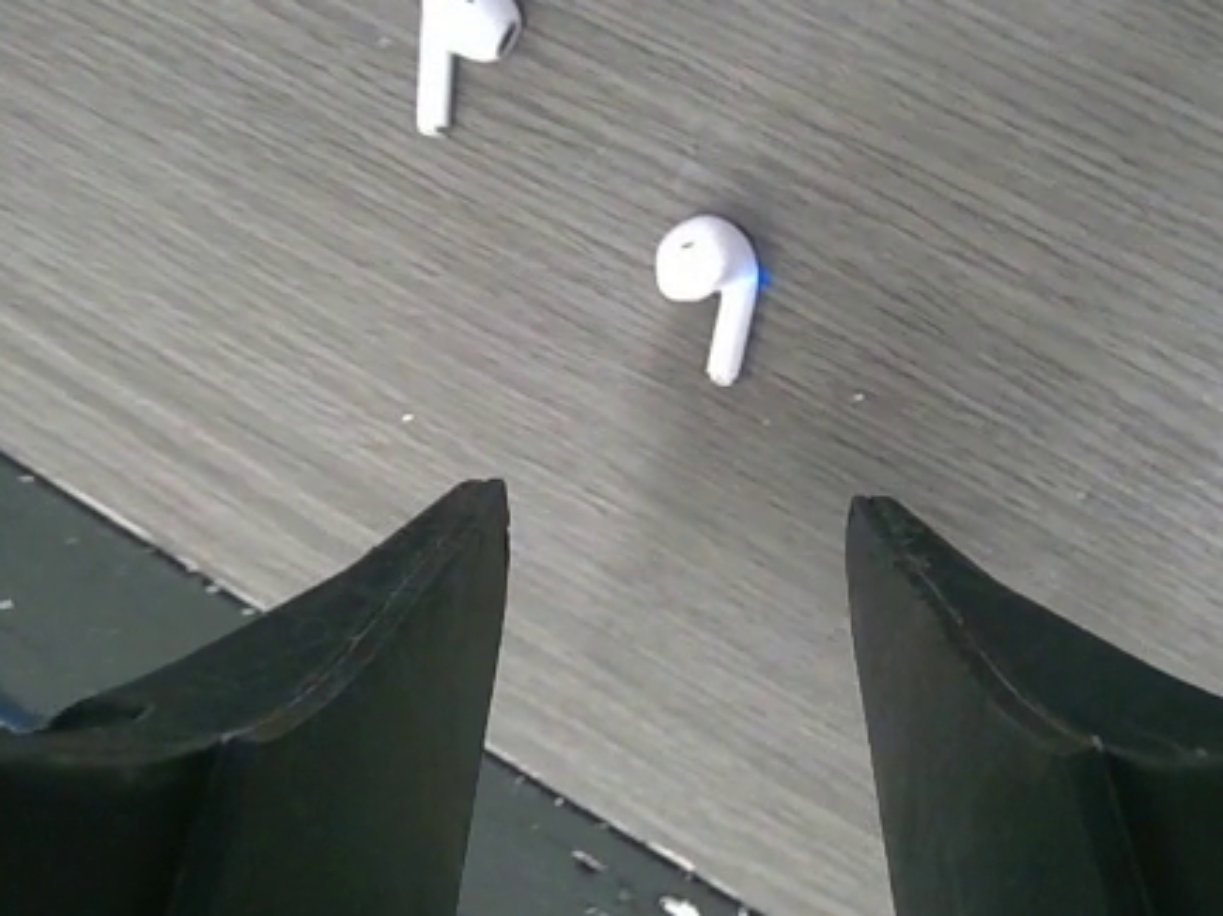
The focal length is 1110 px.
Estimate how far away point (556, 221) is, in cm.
21.5
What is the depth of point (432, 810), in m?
0.110
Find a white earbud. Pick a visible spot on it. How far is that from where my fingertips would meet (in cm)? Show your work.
Where the fingertips would meet: at (671, 524), depth ~ 14.9 cm
White earbud: at (703, 257), depth ~ 19.9 cm
Forward = object depth - fingertip depth = 19.9 - 14.9 = 5.0 cm
Right of the fingertips ~ 0.5 cm
Down from the fingertips ~ -4.2 cm
Distance = sqrt(forward**2 + right**2 + down**2) = sqrt(5.0**2 + 0.5**2 + (-4.2)**2) = 6.5 cm
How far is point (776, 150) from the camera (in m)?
0.203
